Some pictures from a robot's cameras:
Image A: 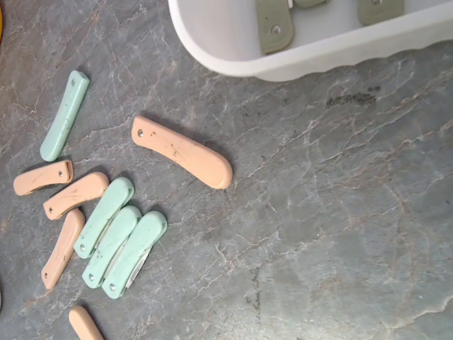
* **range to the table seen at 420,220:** 7.0 inches
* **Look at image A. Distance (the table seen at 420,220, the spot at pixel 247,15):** 6.3 inches
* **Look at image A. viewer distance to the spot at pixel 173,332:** 9.5 inches
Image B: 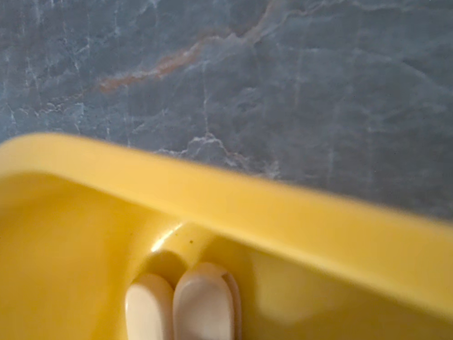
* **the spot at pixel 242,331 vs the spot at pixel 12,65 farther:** the spot at pixel 12,65
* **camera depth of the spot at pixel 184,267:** 4.0 inches
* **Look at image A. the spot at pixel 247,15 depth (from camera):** 8.7 inches
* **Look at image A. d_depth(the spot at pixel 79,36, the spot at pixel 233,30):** 3.0 inches
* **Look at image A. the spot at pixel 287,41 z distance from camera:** 8.2 inches
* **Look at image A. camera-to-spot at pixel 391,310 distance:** 7.1 inches
